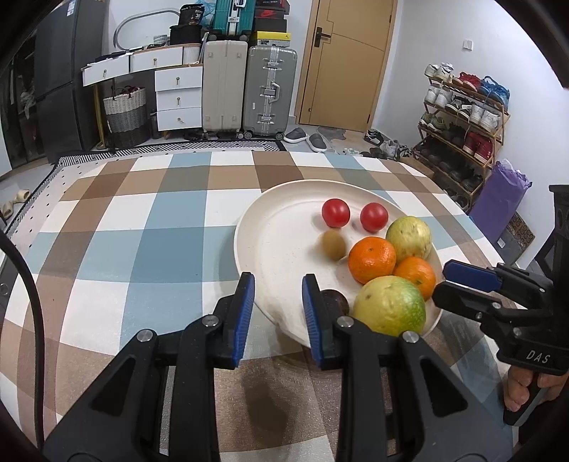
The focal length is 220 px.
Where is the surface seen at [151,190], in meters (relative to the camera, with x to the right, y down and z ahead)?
(-0.159, -0.041, 0.239)

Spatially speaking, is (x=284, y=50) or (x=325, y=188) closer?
(x=325, y=188)

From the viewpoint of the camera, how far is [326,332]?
7.6 centimetres

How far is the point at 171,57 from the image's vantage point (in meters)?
1.01

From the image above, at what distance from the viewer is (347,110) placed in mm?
2048

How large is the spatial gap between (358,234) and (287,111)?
151.2cm

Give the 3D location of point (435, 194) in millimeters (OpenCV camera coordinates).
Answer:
(304, -56, 343)

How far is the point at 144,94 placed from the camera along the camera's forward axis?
1.18m

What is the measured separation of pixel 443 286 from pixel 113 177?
1.307 ft

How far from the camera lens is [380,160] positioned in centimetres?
41.0

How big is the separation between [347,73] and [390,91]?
1.724 feet

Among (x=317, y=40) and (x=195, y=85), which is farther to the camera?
(x=317, y=40)

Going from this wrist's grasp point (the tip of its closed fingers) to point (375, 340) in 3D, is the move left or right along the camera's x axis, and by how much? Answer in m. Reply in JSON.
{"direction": "right", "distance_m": 0.038}

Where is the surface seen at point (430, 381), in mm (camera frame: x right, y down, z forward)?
(51, 53, 45)

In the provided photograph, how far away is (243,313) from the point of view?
8.8 centimetres

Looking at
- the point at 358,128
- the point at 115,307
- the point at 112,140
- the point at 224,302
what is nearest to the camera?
the point at 224,302

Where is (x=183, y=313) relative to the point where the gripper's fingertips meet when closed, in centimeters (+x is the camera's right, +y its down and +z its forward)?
(-6.8, 3.1, 0.7)

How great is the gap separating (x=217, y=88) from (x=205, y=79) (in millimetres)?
116

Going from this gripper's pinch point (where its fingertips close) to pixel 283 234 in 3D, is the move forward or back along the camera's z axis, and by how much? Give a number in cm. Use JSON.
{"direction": "forward", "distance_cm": 7.5}

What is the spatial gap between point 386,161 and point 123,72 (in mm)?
1649

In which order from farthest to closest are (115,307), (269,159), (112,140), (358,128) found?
1. (358,128)
2. (112,140)
3. (269,159)
4. (115,307)

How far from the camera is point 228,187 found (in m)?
0.26

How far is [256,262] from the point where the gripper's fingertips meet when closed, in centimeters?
4.7

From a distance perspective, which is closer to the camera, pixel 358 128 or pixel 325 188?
pixel 325 188

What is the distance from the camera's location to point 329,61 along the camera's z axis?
1647mm

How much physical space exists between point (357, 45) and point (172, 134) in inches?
76.83

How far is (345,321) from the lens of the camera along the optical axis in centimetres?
7.8
